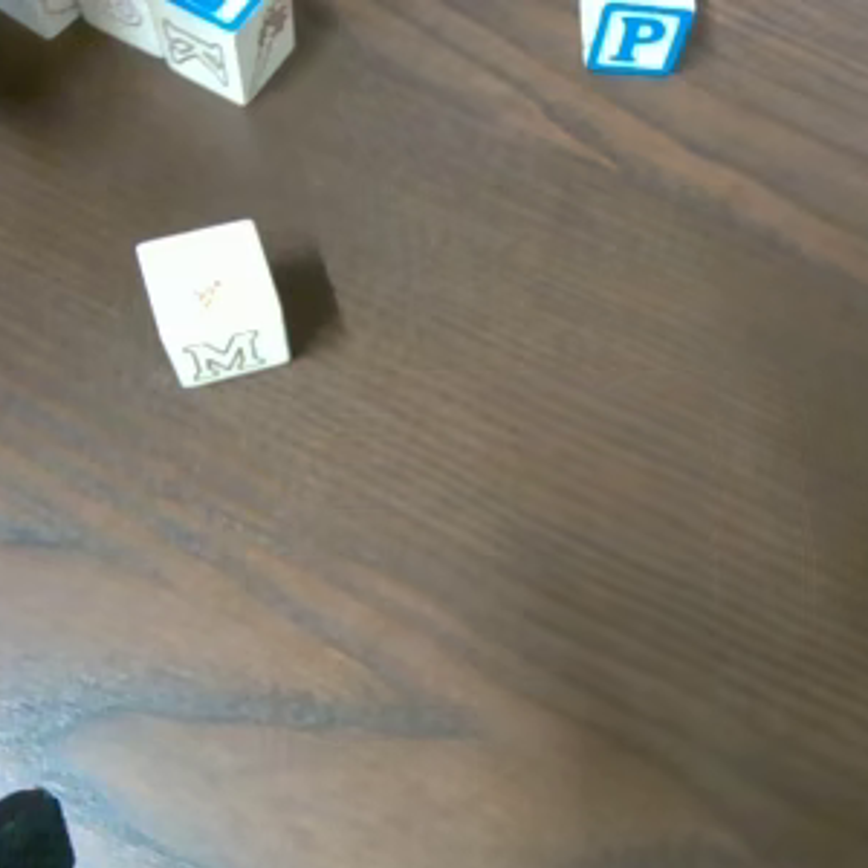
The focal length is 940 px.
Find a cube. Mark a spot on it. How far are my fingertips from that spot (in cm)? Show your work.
Where the fingertips would meet: at (513, 861), depth: about 9.5 cm
Cube: at (250, 44), depth: about 27.3 cm
Ahead = object depth - fingertip depth = 27.3 - 9.5 = 17.8 cm
Right of the fingertips: about -7.7 cm
Down from the fingertips: about -17.3 cm
Distance = sqrt(ahead^2 + right^2 + down^2) = sqrt(17.8^2 + (-7.7)^2 + (-17.3)^2) = 26.0 cm
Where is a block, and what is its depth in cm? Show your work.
Location: (206, 270)
Edges: (196, 232), (232, 375)
Size in pixels = sqrt((232 - 196)^2 + (375 - 232)^2) = 147 px
Real size: about 3.8 cm
Depth = focal length * real size / size in pixels = 940 * 3.8 / 147 = 24.3 cm
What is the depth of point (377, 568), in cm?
25.3
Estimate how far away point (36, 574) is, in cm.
23.9
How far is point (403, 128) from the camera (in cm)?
29.4
